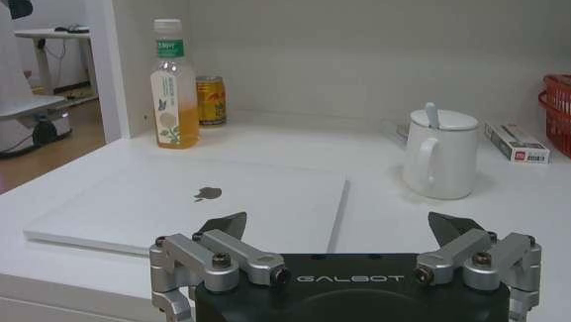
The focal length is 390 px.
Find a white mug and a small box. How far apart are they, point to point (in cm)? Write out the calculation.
White mug: pixel (440, 159), depth ≈ 46.9 cm
Small box: pixel (520, 147), depth ≈ 60.8 cm
Difference in the image plane ≈ 16.9 cm
Depth difference = 60.8 - 46.9 = 13.9 cm
Distance = √(difference in the image plane² + depth difference²) = √(16.9² + 13.9²) = 21.9 cm
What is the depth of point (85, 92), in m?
3.963
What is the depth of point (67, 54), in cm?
395.0
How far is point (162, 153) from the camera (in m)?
0.612
